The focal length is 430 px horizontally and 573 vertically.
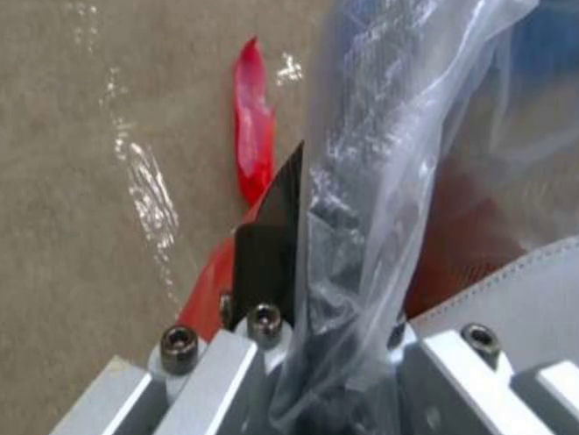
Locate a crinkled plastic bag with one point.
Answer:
(383,76)

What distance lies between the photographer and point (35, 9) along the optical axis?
574 millimetres

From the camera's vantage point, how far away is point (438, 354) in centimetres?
8.6

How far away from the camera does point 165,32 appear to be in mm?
629

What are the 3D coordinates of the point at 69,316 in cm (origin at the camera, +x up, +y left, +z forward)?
(-7.8, 23.3, 43.9)

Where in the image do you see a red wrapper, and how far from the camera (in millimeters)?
[253, 119], 565 millimeters

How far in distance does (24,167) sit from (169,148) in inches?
6.79

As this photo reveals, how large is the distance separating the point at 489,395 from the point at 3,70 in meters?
0.623

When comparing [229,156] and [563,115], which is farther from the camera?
[229,156]

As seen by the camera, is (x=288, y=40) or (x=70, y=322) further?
(x=288, y=40)

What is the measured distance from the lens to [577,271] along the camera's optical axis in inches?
6.79

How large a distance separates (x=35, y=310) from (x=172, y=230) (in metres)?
0.161

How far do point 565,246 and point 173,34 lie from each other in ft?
1.896

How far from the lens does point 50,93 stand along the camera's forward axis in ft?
1.747

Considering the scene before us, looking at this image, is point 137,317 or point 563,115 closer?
point 563,115

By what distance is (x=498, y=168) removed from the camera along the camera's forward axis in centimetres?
17.9

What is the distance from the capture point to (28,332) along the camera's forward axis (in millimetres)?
421

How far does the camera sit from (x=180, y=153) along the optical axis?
556 mm

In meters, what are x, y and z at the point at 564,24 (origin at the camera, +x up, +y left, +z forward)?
(0.048, -0.091, 0.148)
